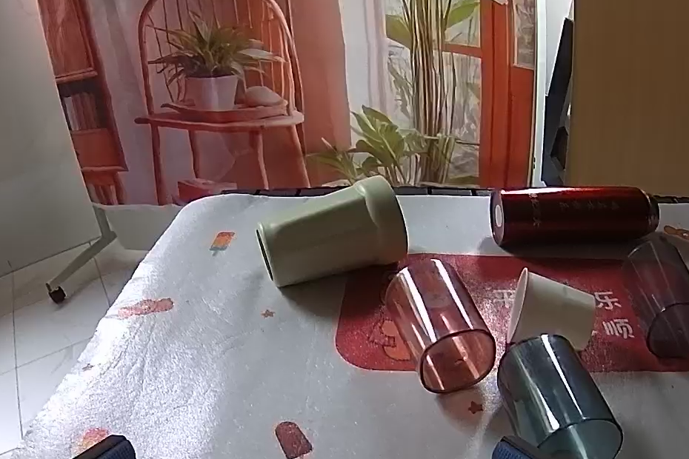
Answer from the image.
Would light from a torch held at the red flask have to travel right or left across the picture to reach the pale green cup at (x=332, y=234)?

left

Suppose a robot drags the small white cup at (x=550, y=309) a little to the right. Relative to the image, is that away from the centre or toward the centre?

away from the centre

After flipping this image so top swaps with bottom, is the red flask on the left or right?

right

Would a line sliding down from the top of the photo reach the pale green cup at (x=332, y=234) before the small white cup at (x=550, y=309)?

yes

